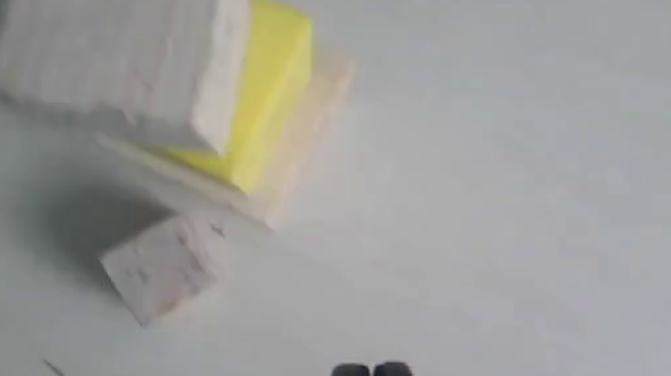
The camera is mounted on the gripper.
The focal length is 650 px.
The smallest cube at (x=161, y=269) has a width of 4 cm.
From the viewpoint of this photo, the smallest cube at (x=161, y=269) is 30 cm away.
